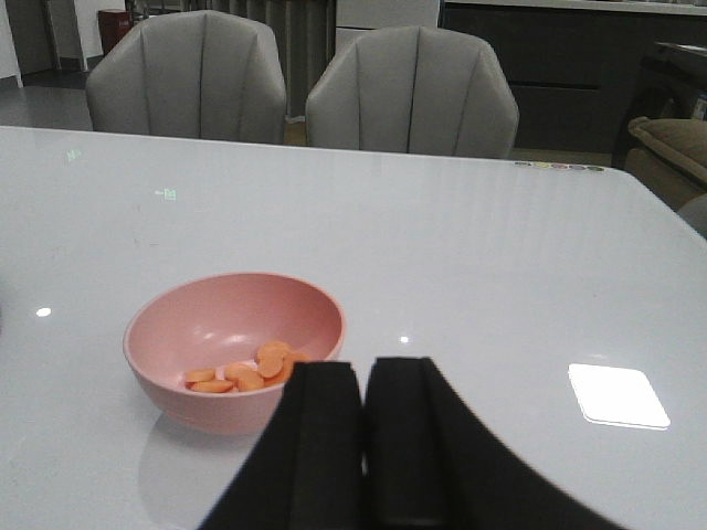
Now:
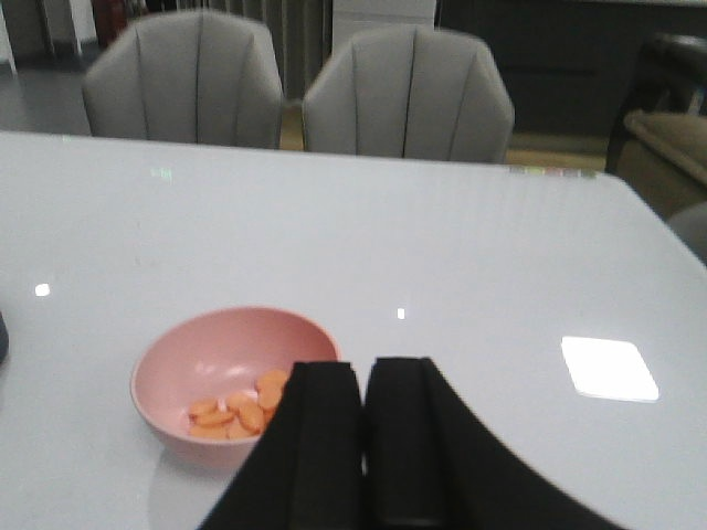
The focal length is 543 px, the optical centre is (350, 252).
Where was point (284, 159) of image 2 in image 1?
[286, 151]
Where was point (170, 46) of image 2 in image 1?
[174, 49]
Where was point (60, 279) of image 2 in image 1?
[56, 257]
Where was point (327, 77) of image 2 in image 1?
[331, 78]
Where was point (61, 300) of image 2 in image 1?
[56, 276]
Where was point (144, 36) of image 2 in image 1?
[148, 34]
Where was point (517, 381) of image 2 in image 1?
[530, 355]
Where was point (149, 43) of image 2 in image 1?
[153, 41]
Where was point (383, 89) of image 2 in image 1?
[387, 91]
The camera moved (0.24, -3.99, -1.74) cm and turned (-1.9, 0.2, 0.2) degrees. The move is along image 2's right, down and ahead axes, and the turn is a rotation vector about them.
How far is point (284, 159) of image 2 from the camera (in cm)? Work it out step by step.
In image 1: (286, 151)
Lens distortion: small
Corrected for the turn = (286, 151) rotated by (1.9, -0.2, -0.2) degrees = (283, 132)
Parallax in y = 132 − 159 = -27 px
Pixels from centre = 132 − 252 = -120 px
Depth = (focal length × move down − pixels from centre × move ahead) ÷ parallax = (543 × (-3.99) − (-120) × (-1.74)) ÷ (-27) = (-2166.57 − 208.8) ÷ (-27) = -2375.37 ÷ (-27) = 88.0 cm
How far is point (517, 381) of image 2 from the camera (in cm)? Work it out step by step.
In image 1: (530, 355)
Lens distortion: small
Corrected for the turn = (530, 355) rotated by (1.9, -0.2, -0.2) degrees = (527, 336)
Parallax in y = 336 − 381 = -45 px
Pixels from centre = 336 − 252 = 84 px
Depth = (focal length × move down − pixels from centre × move ahead) ÷ parallax = (543 × (-3.99) − 84 × (-1.74)) ÷ (-45) = (-2166.57 − (-146.16)) ÷ (-45) = -2020.41 ÷ (-45) = 44.9 cm
